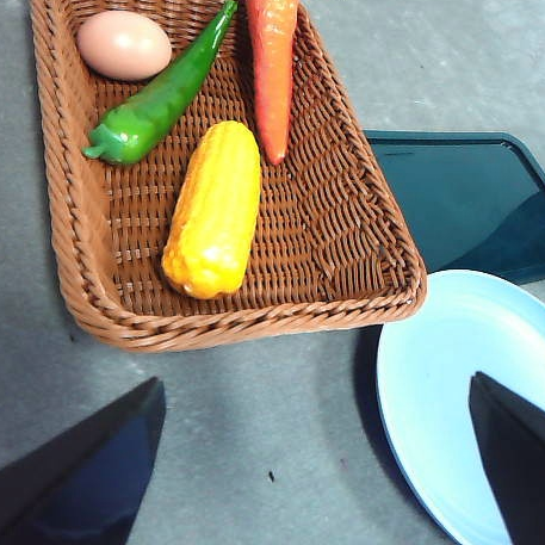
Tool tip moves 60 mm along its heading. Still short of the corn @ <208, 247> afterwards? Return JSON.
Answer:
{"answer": true}
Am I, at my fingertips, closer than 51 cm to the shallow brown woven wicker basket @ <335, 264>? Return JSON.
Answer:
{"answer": true}
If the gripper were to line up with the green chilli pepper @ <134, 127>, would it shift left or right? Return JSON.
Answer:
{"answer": "left"}
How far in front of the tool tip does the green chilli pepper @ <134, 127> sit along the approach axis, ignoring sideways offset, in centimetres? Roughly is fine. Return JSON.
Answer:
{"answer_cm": 22}
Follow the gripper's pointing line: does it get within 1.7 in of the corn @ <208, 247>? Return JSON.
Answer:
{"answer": false}
